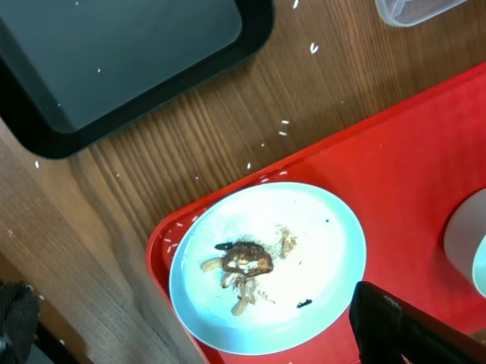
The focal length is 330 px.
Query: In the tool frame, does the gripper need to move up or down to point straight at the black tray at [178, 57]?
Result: To aim directly at the black tray at [178, 57], the end effector must shift, in its own frame, up.
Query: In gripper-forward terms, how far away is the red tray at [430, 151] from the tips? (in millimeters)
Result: Close to 213 millimeters.
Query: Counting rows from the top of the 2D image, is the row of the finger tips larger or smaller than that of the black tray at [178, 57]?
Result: The row number is larger for the finger tips.
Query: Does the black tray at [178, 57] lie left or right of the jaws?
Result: Left, as far as I can tell.
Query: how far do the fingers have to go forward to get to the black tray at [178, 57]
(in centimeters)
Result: 19.2 centimeters ahead.
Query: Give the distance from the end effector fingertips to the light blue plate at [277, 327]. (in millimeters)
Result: 282 millimeters in a straight line.
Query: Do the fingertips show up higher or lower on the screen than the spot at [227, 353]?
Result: The fingertips are higher in the image.
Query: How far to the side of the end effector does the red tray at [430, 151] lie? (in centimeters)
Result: Roughly 21.9 centimeters right for the red tray at [430, 151].
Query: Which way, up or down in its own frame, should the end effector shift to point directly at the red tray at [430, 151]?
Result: To aim directly at the red tray at [430, 151], the end effector must shift, in its own frame, down.
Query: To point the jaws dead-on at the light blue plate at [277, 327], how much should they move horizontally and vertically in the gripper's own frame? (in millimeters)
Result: To line the gripper up with the light blue plate at [277, 327] in its own frame, it should move 87 millimeters right and 210 millimeters down.
